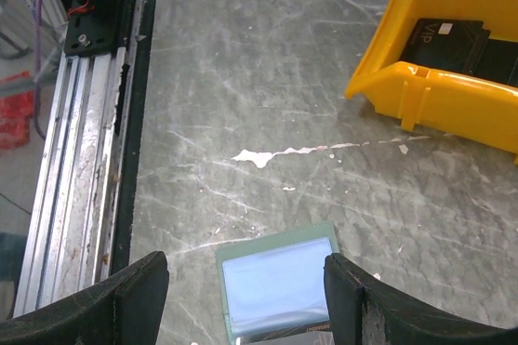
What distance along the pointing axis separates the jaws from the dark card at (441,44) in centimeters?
22.9 centimetres.
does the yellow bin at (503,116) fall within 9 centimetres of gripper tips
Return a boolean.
False
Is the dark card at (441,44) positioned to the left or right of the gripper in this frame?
Right.
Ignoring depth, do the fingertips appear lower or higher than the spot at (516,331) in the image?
Higher.
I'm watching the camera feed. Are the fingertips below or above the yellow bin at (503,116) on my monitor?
Below.
